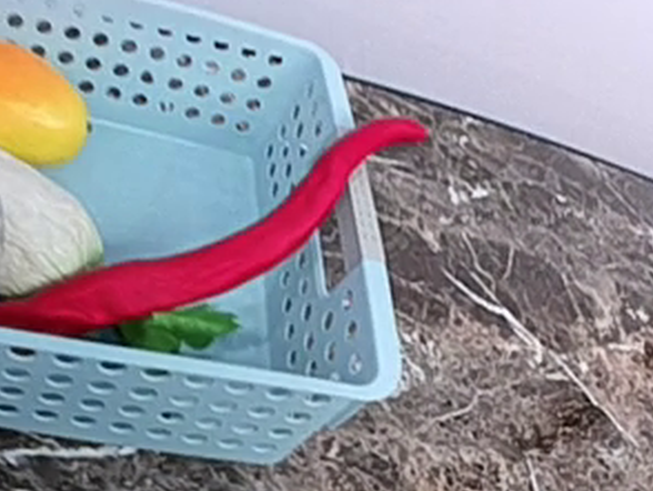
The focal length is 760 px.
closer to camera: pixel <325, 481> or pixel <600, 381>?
Pretty sure it's pixel <325, 481>.
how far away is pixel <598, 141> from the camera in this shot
Around 697 mm.
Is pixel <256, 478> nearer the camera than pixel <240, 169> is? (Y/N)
Y
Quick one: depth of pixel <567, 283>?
It's about 523 mm away.
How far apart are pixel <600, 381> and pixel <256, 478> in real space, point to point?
Around 264 mm.
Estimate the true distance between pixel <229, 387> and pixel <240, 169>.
Best guess: 191 mm.
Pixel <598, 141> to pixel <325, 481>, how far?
Just about 494 mm.
